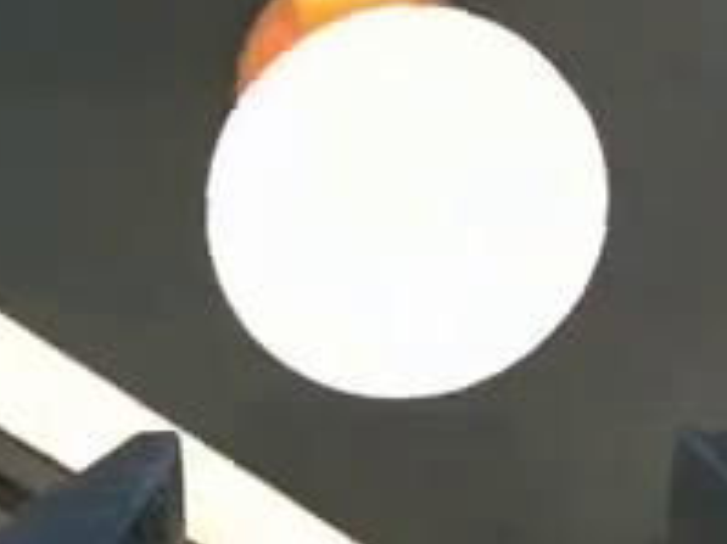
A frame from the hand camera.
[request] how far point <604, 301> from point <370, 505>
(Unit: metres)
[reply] 0.060 m
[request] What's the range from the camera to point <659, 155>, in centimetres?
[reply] 20.5 cm
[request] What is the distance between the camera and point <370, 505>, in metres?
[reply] 0.229 m
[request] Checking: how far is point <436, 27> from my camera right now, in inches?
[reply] 5.3 in
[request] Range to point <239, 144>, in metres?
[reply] 0.136 m
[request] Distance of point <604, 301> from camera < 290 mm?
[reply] yep
